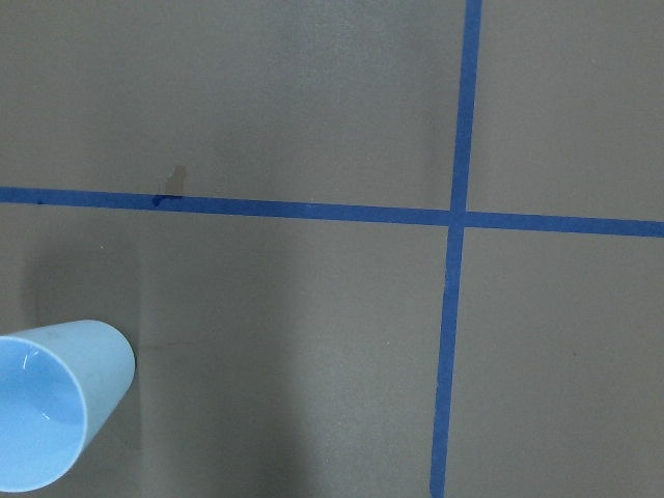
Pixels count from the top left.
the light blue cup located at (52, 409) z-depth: 29.5 cm.
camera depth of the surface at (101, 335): 28.1 cm.
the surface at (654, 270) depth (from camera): 30.6 cm.
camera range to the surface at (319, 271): 30.6 cm.
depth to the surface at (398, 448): 31.5 cm.
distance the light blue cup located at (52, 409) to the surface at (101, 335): 6.2 cm.
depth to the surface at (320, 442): 31.4 cm.
